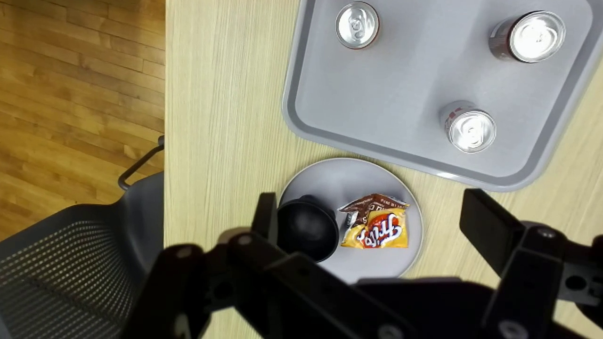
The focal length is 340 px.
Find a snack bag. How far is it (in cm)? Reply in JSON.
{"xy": [377, 230], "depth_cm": 59.4}
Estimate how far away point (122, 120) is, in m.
1.548
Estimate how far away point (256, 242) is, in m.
0.110
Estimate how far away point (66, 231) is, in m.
0.916
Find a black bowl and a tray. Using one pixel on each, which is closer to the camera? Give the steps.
Black bowl: pixel (308, 230), depth ≈ 64.0 cm
Tray: pixel (377, 94), depth ≈ 54.9 cm
Compare the depths: 54.9 < 64.0
Closer to the camera: tray
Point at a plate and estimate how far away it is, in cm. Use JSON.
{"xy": [348, 181], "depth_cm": 60.5}
